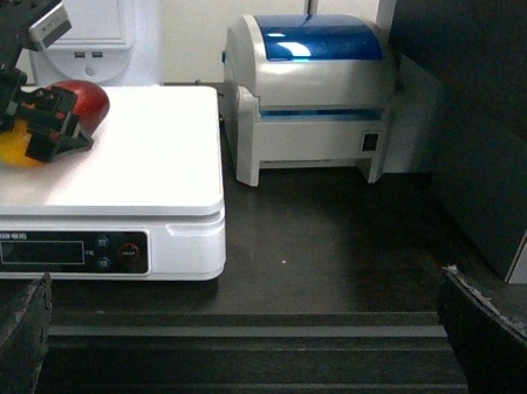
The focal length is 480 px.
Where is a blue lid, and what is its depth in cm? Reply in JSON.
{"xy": [356, 41], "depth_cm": 50.2}
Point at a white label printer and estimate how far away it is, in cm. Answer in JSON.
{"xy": [309, 78], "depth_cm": 49.6}
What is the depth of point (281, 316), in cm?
38.8
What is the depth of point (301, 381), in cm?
41.9
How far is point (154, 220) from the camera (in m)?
0.372
